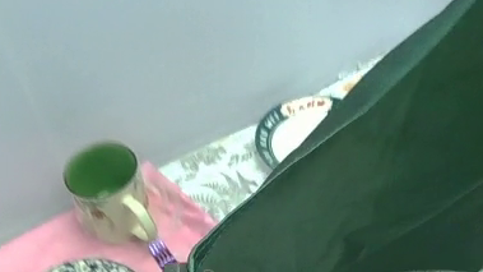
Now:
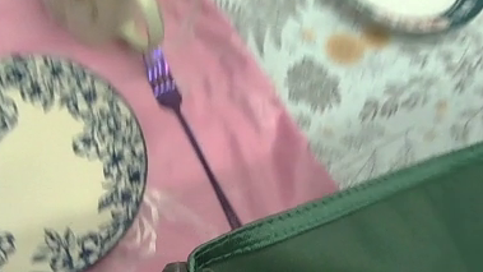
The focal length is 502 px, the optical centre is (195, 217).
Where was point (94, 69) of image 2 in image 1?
[117, 260]
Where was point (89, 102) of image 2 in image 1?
out of view
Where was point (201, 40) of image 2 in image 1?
[186, 225]
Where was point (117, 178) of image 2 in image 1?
out of view
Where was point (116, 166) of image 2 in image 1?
out of view
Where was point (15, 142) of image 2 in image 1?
out of view
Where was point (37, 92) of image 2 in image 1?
out of view
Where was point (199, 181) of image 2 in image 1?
out of view
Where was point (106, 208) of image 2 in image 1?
out of view
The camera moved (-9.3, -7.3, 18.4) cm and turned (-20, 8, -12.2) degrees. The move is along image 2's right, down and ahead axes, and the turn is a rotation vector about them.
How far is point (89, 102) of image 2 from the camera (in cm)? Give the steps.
In image 1: out of view, so can't triangulate
Depth by eye ≈ 46.3 cm
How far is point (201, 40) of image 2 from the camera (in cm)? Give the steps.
In image 1: (186, 225)
Lens distortion: small
With the camera's turn undone = (186, 225) rotated by (20, -8, 12.2) degrees = (131, 33)
Disparity in x = 131 - 201 = -70 px
Pixels from centre = 131 - 195 = -64 px
Depth = (focal length × move right - pixels from centre × move ahead) / disparity = (502 × (-9.3) - (-64) × 18.4) / (-70) = (-4668.6 - (-1177.6)) / (-70) = -3491 / (-70) = 49.9 cm
